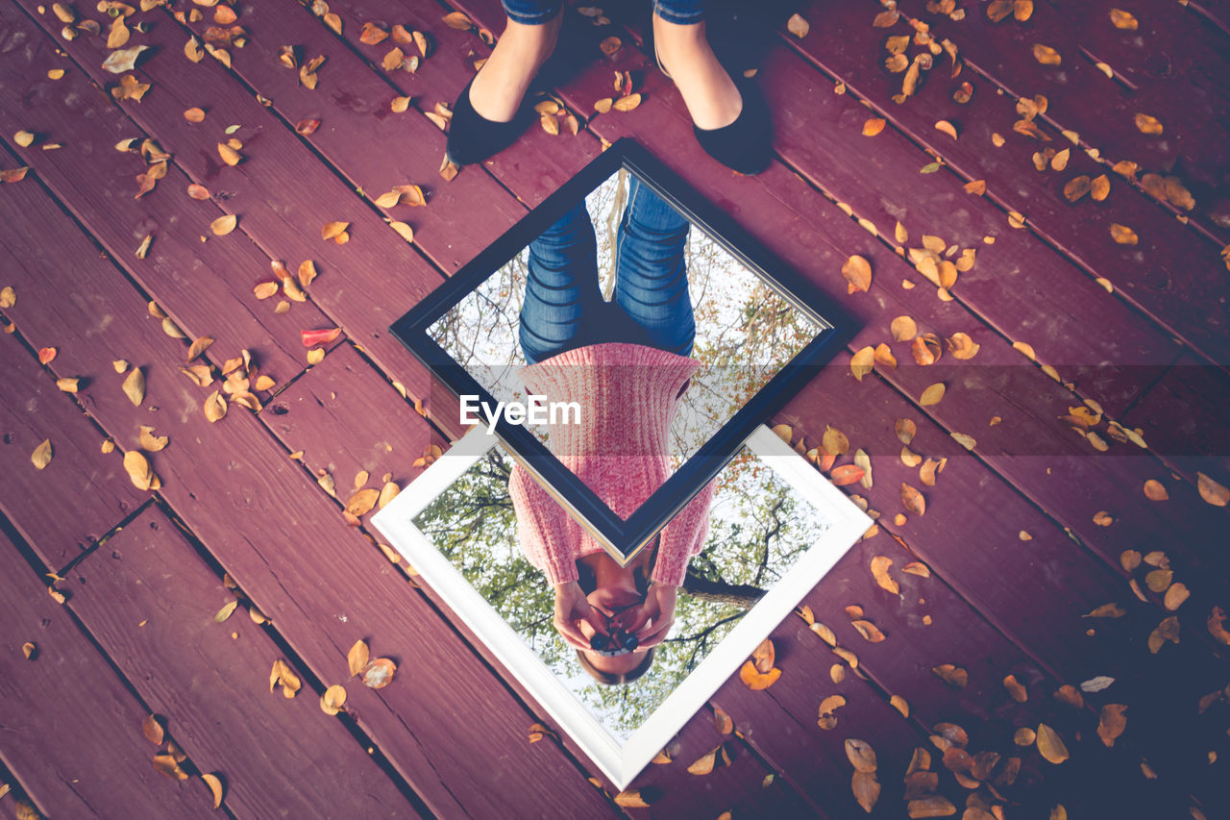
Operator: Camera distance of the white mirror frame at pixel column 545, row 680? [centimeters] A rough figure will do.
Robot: 95 centimeters.
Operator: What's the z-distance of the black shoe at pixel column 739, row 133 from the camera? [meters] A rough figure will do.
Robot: 1.07 meters.
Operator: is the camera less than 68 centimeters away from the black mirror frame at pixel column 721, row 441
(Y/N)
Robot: N.
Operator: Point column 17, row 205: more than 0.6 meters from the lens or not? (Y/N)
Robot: Y.
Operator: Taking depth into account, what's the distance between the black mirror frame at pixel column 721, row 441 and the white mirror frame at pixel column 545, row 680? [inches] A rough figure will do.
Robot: 14 inches.
